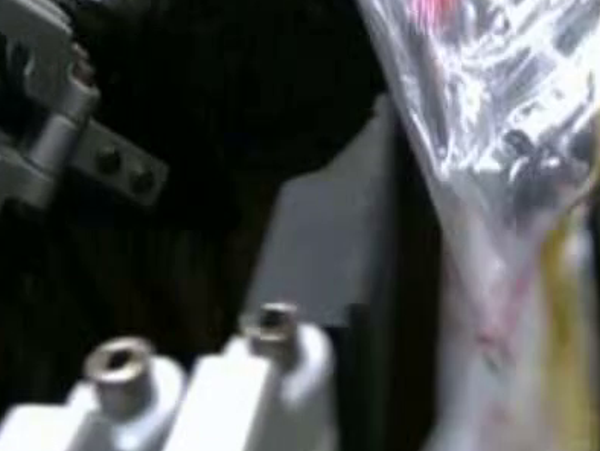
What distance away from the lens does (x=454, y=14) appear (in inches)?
4.50

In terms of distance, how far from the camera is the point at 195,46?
179 millimetres

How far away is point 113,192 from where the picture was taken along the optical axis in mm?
193

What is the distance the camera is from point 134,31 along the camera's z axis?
0.585 ft

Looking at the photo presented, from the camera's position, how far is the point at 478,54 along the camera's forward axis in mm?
110

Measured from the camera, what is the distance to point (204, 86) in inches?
7.18
